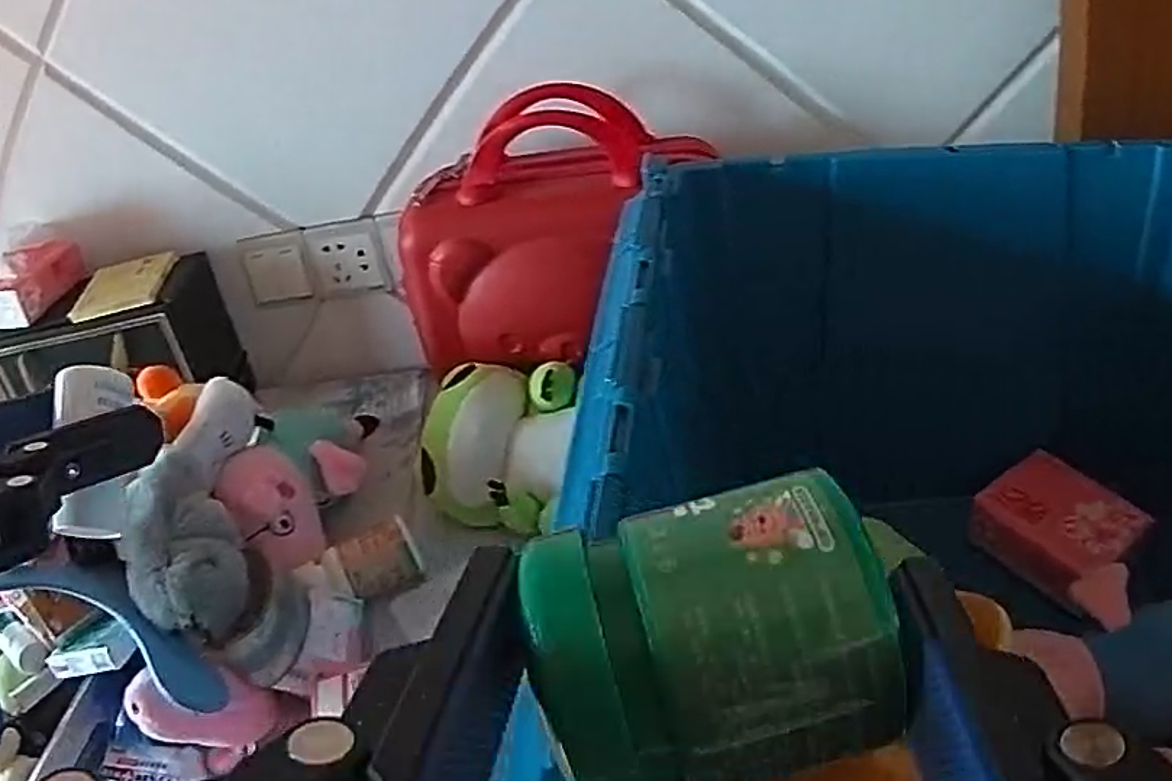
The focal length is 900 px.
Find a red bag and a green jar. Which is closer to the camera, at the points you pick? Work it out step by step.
Red bag: at (501, 236), depth ≈ 72.5 cm
Green jar: at (712, 648), depth ≈ 9.9 cm
Depths: 9.9 < 72.5
Answer: green jar
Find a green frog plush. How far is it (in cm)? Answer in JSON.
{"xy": [494, 447], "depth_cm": 71.2}
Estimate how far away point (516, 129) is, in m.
0.711
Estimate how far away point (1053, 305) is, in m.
0.620
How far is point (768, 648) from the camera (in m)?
0.099
